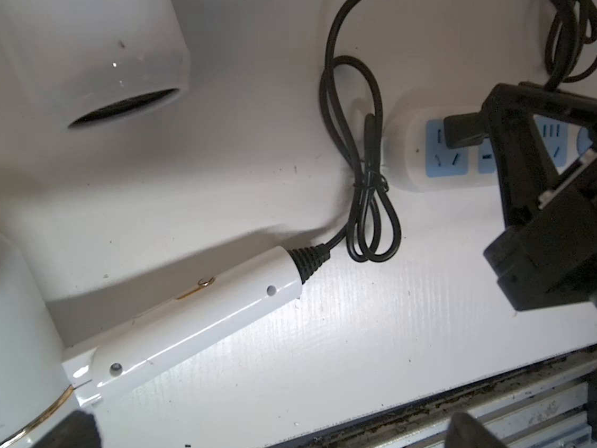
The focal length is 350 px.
* **TCP correction for the black plug seen at (462,131) (mm; use signs: + is right and down):** +123, -39
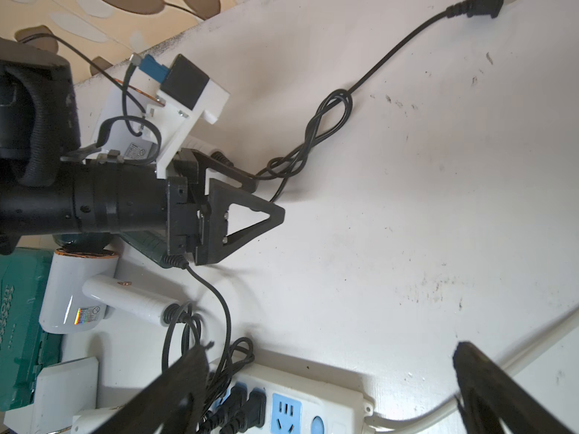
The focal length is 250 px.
* **TCP correction for the white power strip seen at (336,405) (mm; positive means right and down):** +8, +148
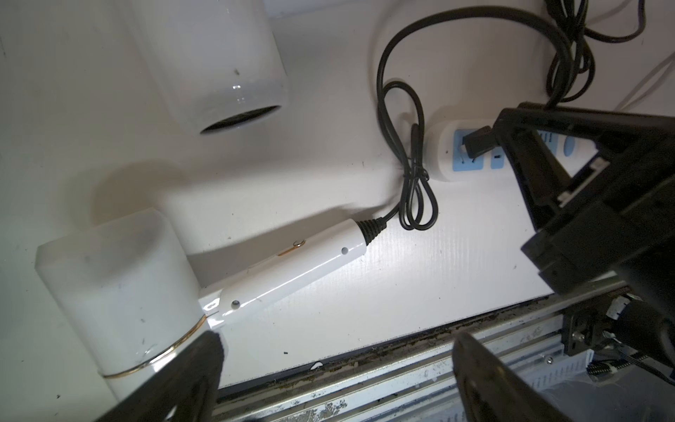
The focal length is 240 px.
* **TCP correction for the small black plastic plug (mm; positive means right and down):** +121, -46
